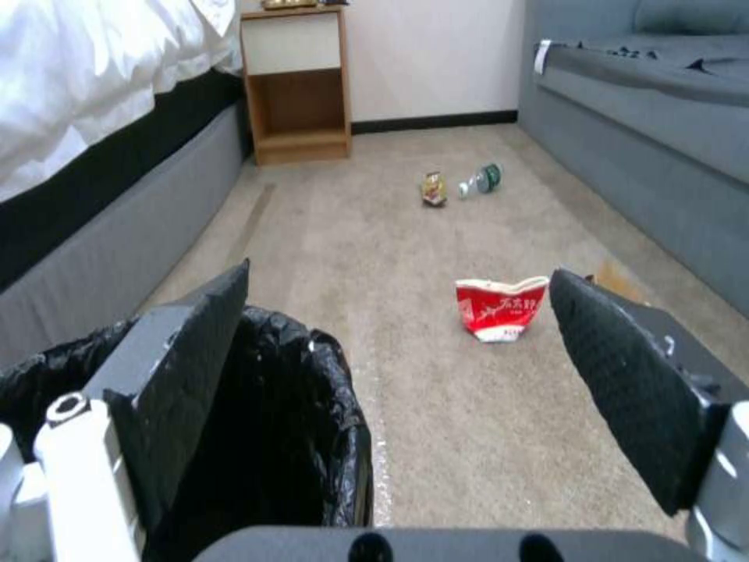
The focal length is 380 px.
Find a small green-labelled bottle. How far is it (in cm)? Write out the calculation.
Pixel: (480, 180)
Edge pixels: (460, 198), (501, 168)
Size in pixels = √((501 − 460)² + (198 − 168)²) = 51 px
Actual size ≈ 15.9 cm
Distance from the camera = focal length × actual size ÷ size in pixels = 380 × 15.9 ÷ 51 = 118.5 cm
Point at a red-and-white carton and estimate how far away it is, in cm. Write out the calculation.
Pixel: (500, 307)
Edge pixels: (459, 311), (539, 308)
Size in pixels = √((539 − 459)² + (311 − 308)²) = 80 px
Actual size ≈ 14.8 cm
Distance from the camera = focal length × actual size ÷ size in pixels = 380 × 14.8 ÷ 80 = 70.3 cm
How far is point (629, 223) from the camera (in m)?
1.023
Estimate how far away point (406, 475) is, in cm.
51.7
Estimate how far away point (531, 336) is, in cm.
71.3
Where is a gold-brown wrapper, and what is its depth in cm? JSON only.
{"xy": [433, 189], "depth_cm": 125.5}
